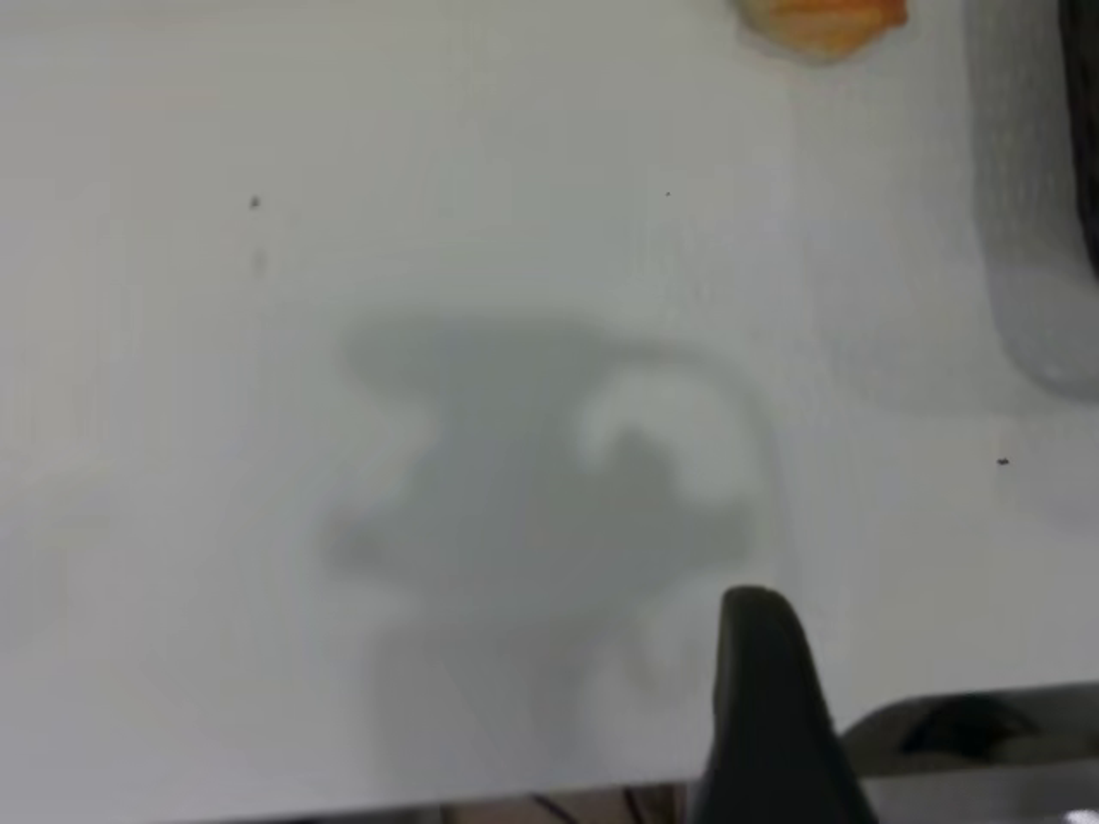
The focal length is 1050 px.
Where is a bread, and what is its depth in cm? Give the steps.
Pixel: (833, 30)
Edges: (754, 29), (888, 29)
Apparent size = 888 − 754 = 134 px
Real size ≈ 4.6 cm
Depth = focal length × real size / apparent size = 1050 × 4.6 / 134 = 36.0 cm
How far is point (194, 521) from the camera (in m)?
0.40
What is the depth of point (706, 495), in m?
0.40
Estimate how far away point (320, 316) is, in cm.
40.1
